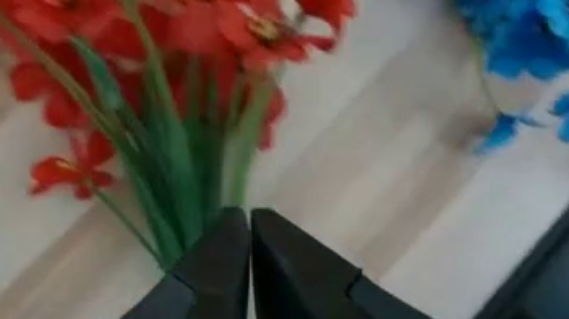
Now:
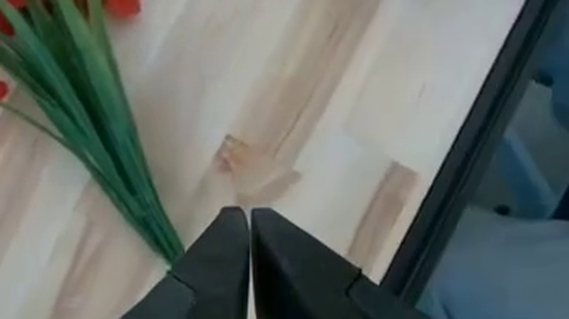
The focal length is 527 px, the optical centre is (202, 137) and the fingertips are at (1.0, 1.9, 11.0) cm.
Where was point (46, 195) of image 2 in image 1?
[110, 297]
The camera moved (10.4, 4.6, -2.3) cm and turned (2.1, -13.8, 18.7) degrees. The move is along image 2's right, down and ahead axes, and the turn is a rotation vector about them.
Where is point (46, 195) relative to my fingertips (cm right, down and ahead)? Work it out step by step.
Same point in image 1: (110, 297)
Lens distortion: small
With the camera's turn undone = (110, 297) rotated by (-2.1, 13.8, -18.7) degrees = (295, 319)
Shift in x = 295 - 46 = 249 px
Pixels from centre = 295 - 202 = 93 px
Depth = (focal length * move right - pixels from centre * move ahead) / shift = (527 * 10.4 - 93 * (-2.3)) / 249 = (5480.8 - (-213.9)) / 249 = 5694.7 / 249 = 22.9 cm
Right of the camera = (x - centre x) * depth / focal length = (46 - 202) * 22.9 / 527 = -6.8 cm
Down from the camera = (y - centre y) * depth / focal length = (195 - 137) * 22.9 / 527 = 2.5 cm
Offset = (right, down, depth) - fingertips = (-6.8, 2.5, 22.9) - (1.0, 1.9, 11.0) = (-7.8, 0.6, 11.9) cm
Would closing now pinch that exact spot? no
